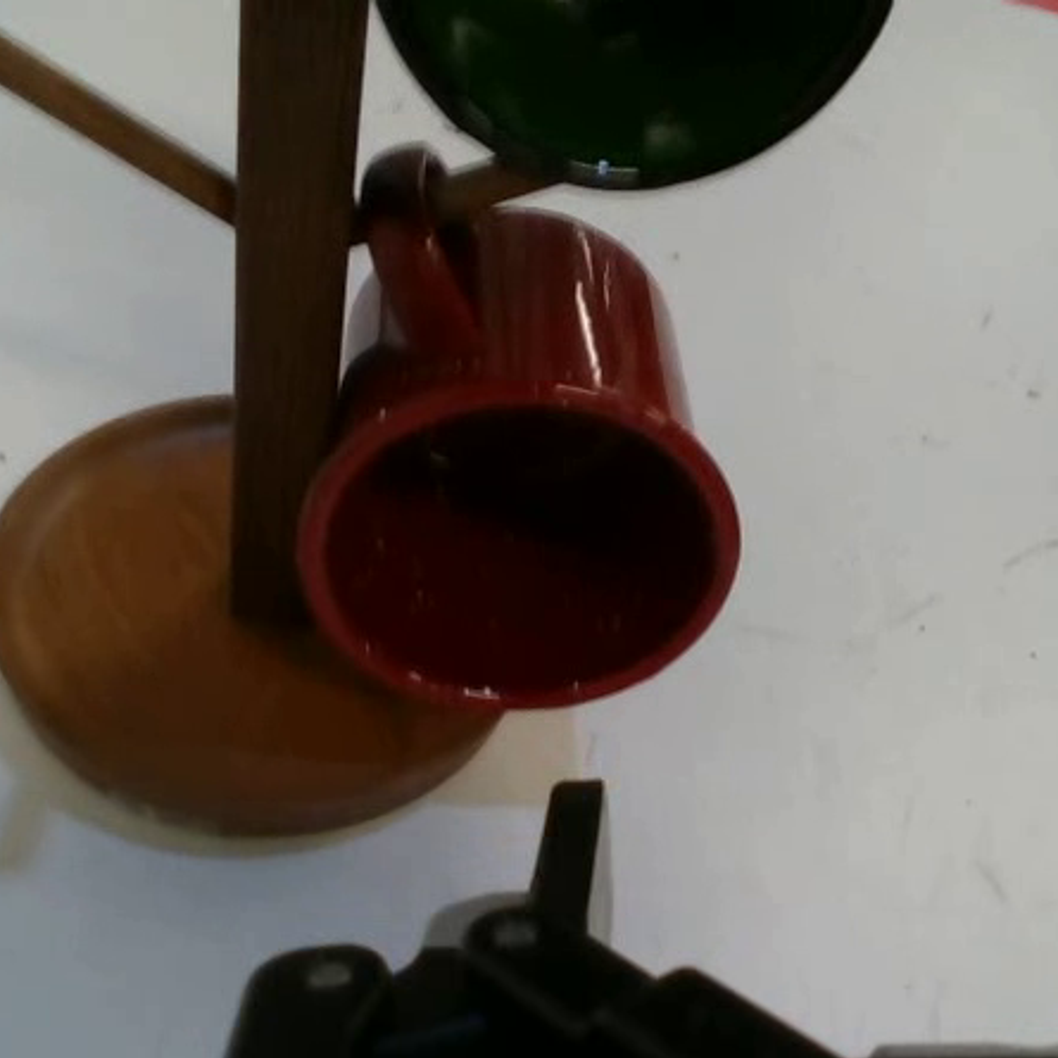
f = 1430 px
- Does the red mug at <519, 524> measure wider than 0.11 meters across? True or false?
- false
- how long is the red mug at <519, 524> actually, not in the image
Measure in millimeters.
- approximately 120 millimeters
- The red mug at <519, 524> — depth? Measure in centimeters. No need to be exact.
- approximately 40 centimeters
